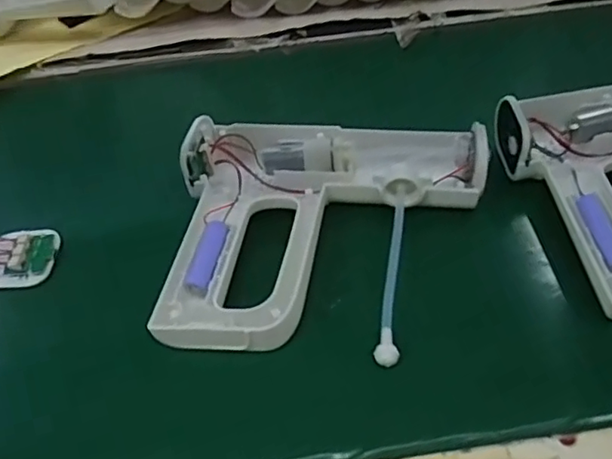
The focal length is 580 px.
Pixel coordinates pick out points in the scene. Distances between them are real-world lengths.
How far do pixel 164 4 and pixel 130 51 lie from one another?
0.089m

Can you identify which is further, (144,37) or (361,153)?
(144,37)

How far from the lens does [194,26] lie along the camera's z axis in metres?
0.609

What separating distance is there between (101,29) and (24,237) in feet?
0.981

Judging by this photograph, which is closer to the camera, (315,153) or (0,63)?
(315,153)

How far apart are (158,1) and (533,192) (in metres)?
0.433

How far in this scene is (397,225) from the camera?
0.389 metres

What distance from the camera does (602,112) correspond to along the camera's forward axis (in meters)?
0.427

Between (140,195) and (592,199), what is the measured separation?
0.468 m

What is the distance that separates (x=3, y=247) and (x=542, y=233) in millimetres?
404

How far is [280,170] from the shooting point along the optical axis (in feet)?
1.387

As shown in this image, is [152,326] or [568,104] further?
[568,104]

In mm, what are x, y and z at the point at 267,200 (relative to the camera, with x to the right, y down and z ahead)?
(-27, -20, 410)

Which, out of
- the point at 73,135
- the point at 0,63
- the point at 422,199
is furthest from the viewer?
the point at 73,135

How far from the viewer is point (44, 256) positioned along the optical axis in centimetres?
42.1

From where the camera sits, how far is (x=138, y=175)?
0.657 meters

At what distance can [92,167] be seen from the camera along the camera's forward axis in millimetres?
650

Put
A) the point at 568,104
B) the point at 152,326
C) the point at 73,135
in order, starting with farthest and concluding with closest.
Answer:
the point at 73,135 → the point at 568,104 → the point at 152,326

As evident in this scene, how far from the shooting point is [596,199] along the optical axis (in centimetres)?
38.6

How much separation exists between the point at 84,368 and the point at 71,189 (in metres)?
0.201

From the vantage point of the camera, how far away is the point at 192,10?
63.8 cm

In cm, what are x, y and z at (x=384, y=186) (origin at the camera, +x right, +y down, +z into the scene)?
(5.4, -3.0, 40.1)

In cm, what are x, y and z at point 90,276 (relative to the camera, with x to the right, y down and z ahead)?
(-24.3, 5.3, 66.6)
